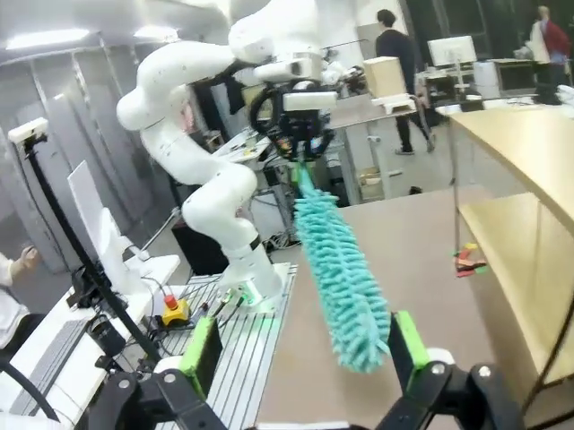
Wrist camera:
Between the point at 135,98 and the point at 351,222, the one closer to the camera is the point at 135,98.
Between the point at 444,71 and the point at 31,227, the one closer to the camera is the point at 31,227.
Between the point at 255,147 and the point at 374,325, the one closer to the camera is the point at 374,325.
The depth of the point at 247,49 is fifty-one centimetres.
